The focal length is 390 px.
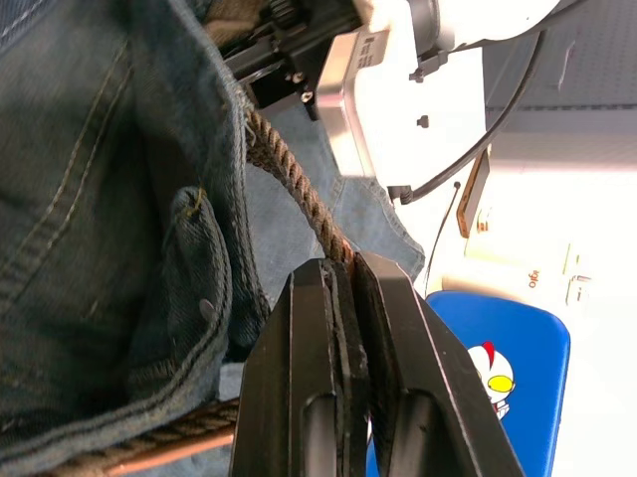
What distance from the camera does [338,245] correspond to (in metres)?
0.094

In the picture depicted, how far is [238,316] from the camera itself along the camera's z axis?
9.4 cm

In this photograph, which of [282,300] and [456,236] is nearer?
[282,300]

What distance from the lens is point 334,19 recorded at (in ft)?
0.455

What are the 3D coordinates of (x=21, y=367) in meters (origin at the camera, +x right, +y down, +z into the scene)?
(-0.108, 0.049, 0.141)

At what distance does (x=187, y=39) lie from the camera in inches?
5.13

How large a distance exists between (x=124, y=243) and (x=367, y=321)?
0.138 metres

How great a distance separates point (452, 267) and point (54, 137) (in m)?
0.620

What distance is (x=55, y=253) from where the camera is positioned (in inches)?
6.06

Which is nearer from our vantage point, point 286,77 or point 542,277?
point 286,77

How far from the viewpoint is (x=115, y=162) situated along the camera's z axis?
0.171 m

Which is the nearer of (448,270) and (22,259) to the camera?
(22,259)

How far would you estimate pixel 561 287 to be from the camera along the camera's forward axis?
0.586 m

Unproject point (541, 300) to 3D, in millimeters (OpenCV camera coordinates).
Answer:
(339, 102, 587)

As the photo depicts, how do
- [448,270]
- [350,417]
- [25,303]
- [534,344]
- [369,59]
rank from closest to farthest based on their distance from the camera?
[350,417] < [369,59] < [25,303] < [534,344] < [448,270]

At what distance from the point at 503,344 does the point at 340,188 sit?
352 mm

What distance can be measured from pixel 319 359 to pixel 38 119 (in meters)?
0.157

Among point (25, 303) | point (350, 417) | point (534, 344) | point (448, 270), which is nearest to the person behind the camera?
point (350, 417)

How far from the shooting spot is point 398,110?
0.398 ft

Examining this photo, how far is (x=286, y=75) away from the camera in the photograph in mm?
155

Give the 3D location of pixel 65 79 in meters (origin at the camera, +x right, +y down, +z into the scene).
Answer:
(-0.102, -0.062, 0.157)

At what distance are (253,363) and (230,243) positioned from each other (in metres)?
0.044
